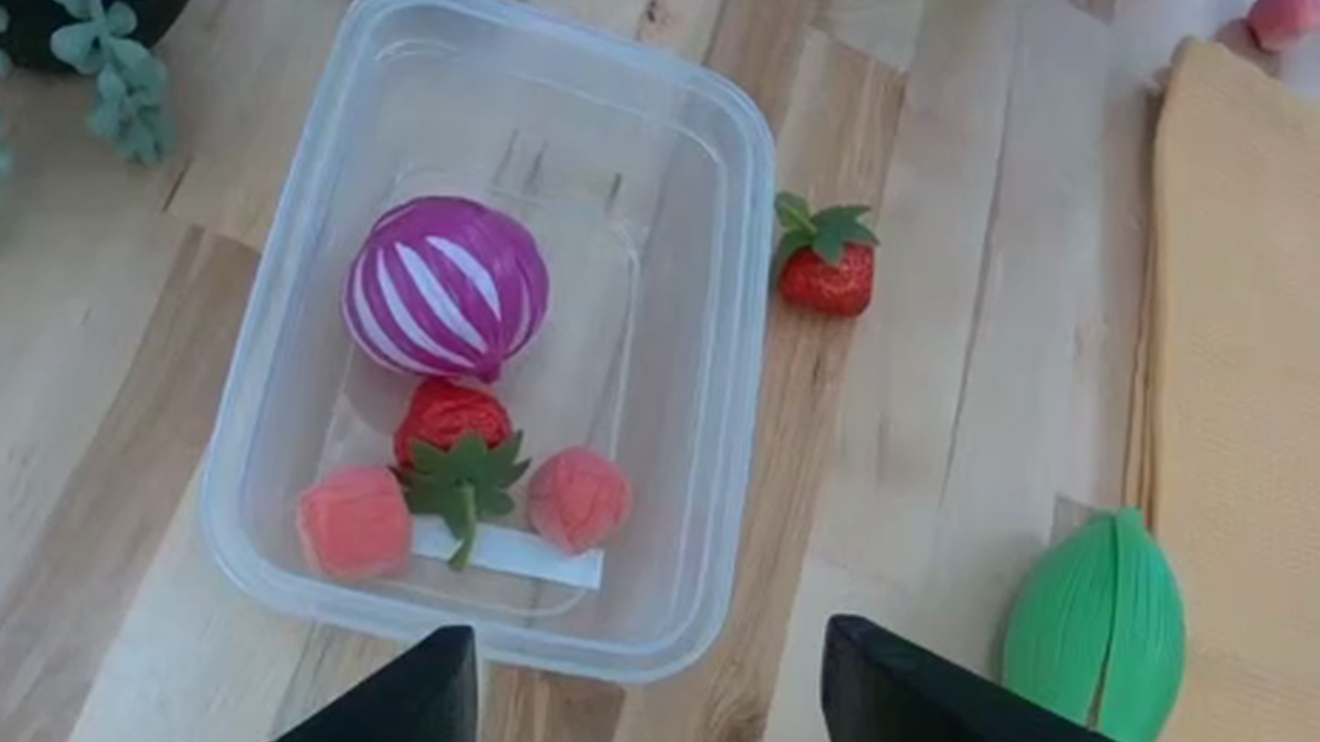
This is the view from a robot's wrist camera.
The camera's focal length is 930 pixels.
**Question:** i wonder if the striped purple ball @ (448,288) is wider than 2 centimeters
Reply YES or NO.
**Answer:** YES

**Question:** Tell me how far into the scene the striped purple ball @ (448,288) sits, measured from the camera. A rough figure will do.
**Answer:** ~22 centimeters

